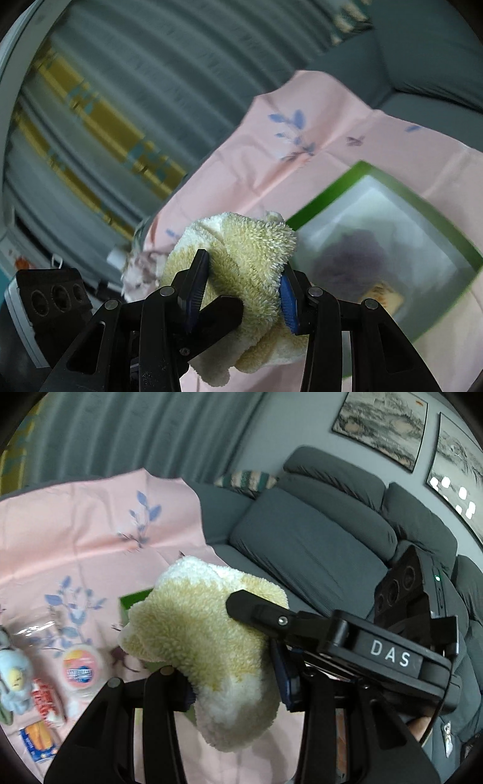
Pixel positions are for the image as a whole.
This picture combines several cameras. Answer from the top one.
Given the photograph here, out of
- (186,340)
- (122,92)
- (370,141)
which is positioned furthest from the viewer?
(122,92)

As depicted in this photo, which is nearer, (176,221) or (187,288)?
(187,288)

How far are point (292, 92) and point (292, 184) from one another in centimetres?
29.9

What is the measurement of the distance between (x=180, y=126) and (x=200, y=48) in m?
0.47

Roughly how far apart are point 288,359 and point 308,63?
4.043 ft

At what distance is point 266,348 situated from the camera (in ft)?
0.29

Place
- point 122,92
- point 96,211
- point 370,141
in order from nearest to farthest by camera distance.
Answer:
point 370,141 → point 122,92 → point 96,211

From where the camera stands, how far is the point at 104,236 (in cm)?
124.0

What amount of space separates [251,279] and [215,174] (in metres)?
0.59

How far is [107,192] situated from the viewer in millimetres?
1047

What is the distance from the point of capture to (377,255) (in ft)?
0.74

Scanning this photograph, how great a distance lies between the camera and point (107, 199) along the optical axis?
1057mm

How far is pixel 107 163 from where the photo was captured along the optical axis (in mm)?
1015

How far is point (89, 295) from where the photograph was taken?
1.62 meters

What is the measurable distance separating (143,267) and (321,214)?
0.72 meters

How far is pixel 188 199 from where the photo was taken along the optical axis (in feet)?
2.32

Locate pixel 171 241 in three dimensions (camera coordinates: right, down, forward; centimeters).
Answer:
(-29.0, 18.7, 74.7)

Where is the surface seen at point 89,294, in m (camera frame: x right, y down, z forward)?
(-1.906, 1.194, 1.625)

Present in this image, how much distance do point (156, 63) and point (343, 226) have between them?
1.14 m

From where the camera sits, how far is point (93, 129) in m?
0.91

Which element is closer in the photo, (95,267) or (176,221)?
(176,221)

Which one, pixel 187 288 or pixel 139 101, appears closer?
pixel 187 288

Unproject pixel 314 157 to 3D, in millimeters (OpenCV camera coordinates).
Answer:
(214, -115, 538)
